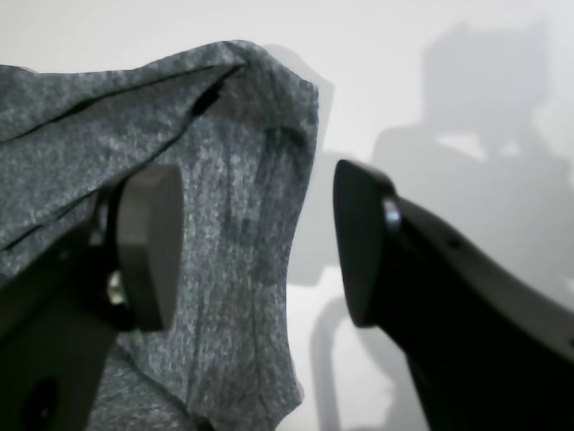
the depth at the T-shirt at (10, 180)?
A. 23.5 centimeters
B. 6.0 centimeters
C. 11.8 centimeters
A.
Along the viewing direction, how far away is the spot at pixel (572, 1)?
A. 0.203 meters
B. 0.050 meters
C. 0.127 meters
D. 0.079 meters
A.
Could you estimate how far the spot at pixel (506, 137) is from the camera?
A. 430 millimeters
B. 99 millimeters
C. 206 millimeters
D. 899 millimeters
C.
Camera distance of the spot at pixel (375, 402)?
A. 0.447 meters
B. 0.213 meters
B.
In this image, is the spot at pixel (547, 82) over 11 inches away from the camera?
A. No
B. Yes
A.
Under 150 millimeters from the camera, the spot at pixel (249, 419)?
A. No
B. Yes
A.
